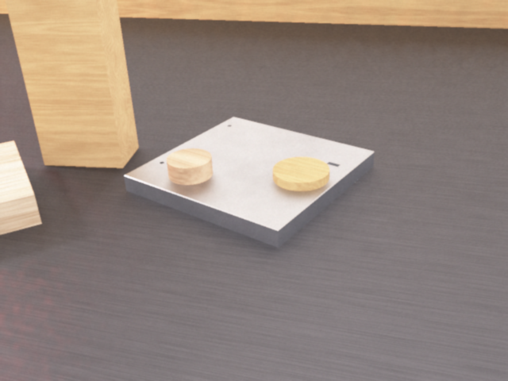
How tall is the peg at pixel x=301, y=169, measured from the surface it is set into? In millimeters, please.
7

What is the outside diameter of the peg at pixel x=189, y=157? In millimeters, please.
34

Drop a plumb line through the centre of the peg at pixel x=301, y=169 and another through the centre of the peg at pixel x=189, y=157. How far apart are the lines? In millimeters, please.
85

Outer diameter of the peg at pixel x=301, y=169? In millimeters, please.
43

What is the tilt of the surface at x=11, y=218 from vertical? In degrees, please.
0

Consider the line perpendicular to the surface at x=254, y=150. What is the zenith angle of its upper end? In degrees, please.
0

